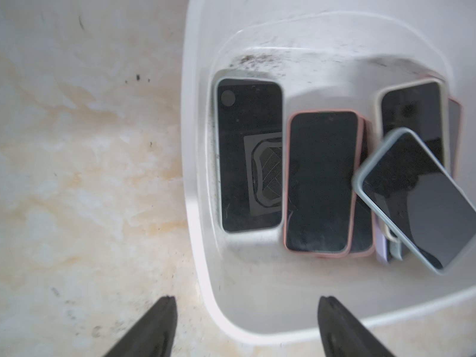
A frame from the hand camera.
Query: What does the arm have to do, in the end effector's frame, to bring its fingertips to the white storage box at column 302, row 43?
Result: Right 2.5 inches, up 4.7 inches, forward 7.2 inches.
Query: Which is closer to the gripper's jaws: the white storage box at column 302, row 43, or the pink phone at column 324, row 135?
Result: pink phone
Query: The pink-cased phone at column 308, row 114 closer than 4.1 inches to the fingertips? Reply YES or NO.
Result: NO.
